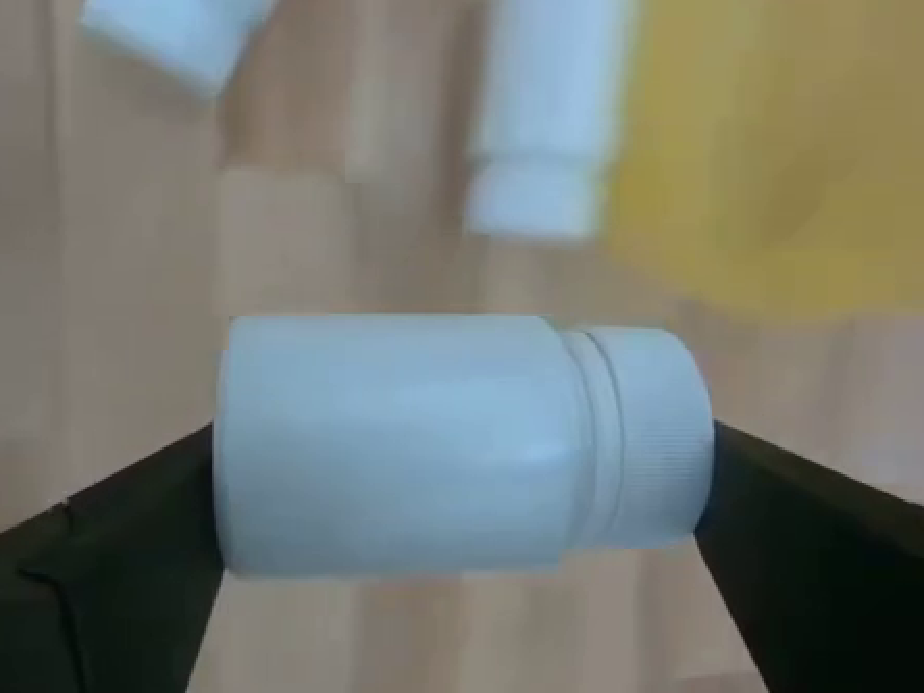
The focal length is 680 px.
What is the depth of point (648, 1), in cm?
20.9
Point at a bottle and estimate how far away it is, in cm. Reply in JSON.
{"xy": [444, 442], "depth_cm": 8.8}
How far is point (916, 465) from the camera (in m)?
0.270
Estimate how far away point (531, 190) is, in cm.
17.3
